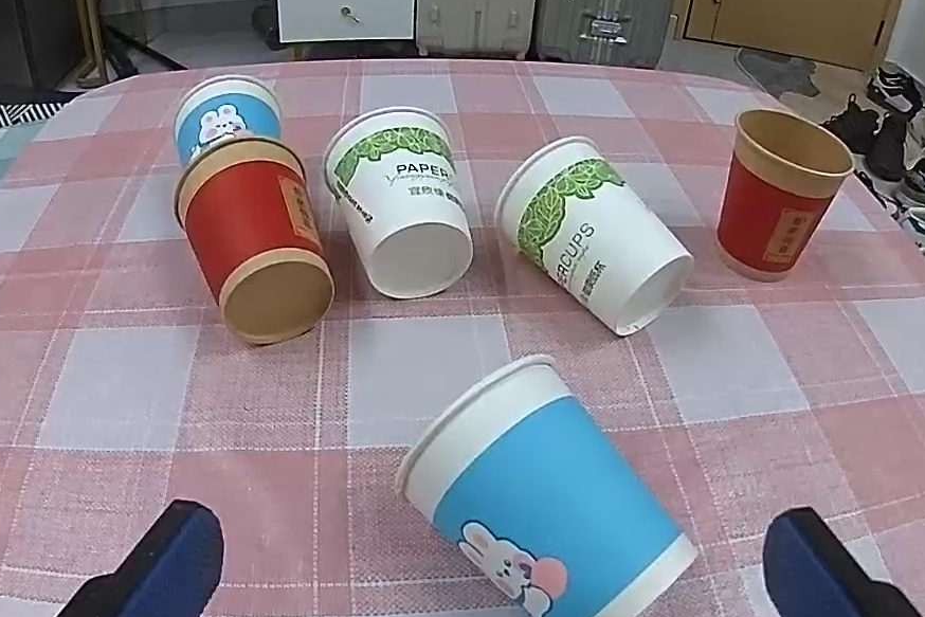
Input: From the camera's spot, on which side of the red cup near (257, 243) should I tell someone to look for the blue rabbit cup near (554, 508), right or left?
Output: right
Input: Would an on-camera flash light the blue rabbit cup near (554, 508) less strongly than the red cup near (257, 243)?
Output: no
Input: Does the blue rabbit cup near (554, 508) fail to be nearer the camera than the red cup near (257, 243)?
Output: no
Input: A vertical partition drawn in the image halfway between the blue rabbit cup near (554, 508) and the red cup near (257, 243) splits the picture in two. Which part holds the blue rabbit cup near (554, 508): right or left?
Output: right
